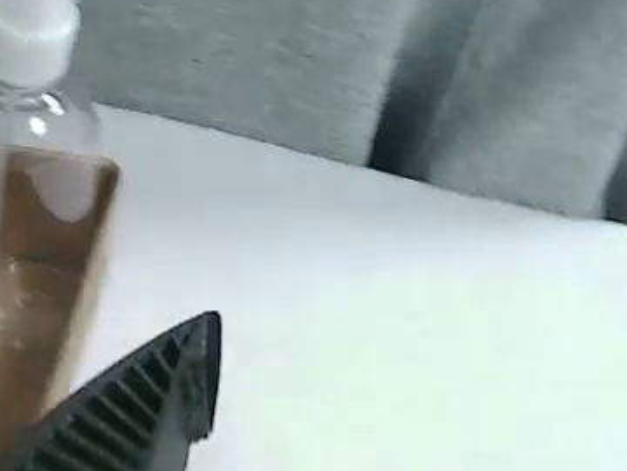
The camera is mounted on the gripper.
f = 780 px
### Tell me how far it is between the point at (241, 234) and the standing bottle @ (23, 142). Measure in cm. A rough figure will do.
~13 cm.

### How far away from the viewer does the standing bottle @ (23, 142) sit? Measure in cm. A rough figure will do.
~20 cm.

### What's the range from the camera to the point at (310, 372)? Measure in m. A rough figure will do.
~0.28 m.

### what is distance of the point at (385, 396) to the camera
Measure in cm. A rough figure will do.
~28 cm.

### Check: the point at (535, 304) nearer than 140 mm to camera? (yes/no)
No.

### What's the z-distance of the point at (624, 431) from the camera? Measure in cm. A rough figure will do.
~30 cm.

